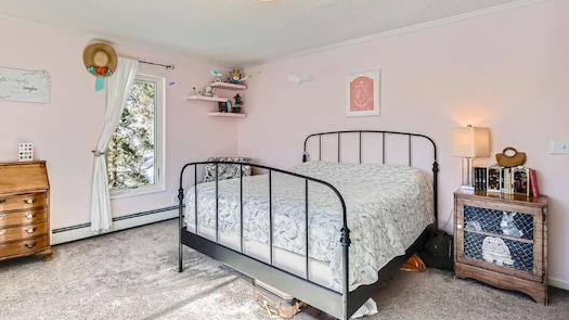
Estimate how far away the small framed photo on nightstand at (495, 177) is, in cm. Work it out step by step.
Endpoints: (494, 166), (494, 192)
True span ≈ 22.6 cm
Apparent span = 192 - 166 = 26 px
Focal length ≈ 310 px
Depth = focal length · true span / apparent span = 310 · 22.6 / 26 = 269.5 cm
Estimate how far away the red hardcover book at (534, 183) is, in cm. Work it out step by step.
Endpoints: (531, 168), (535, 198)
True span ≈ 24.0 cm
Apparent span = √((535 - 531)² + (198 - 168)²) = 30 px
Depth = focal length · true span / apparent span = 310 · 24.0 / 30 = 248.0 cm
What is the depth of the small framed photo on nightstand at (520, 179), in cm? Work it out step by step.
Endpoints: (520, 166), (522, 195)
True span ≈ 23.2 cm
Apparent span = √((522 - 520)² + (195 - 166)²) = 29 px
Depth = focal length · true span / apparent span = 310 · 23.2 / 29 = 248.0 cm
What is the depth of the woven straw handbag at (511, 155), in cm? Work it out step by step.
Endpoints: (495, 157), (526, 157)
True span ≈ 27.0 cm
Apparent span = 526 - 495 = 31 px
Depth = focal length · true span / apparent span = 310 · 27.0 / 31 = 270.0 cm
